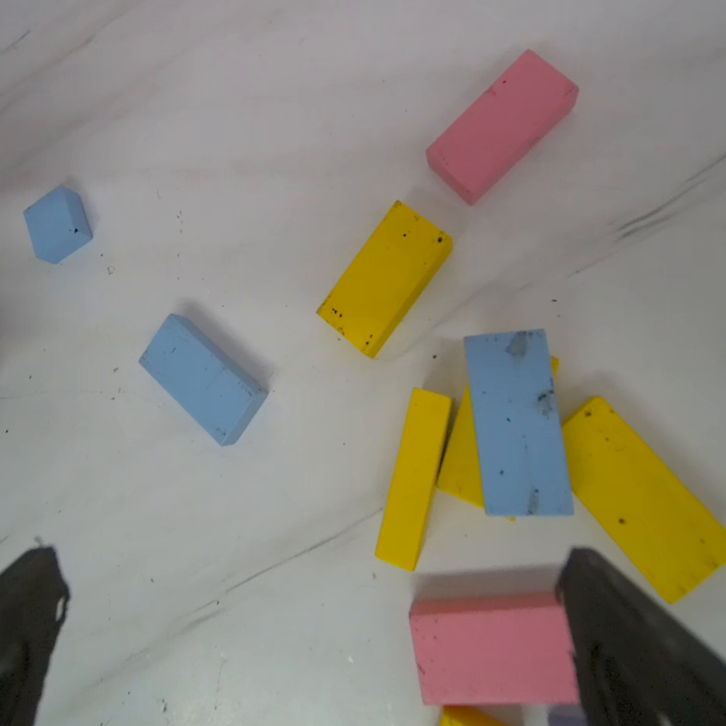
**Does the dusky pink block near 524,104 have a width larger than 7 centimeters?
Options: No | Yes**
No

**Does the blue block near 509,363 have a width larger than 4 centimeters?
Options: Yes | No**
No

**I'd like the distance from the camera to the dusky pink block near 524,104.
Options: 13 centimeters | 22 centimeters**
22 centimeters

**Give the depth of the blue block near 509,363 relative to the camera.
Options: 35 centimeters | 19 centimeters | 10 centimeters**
19 centimeters

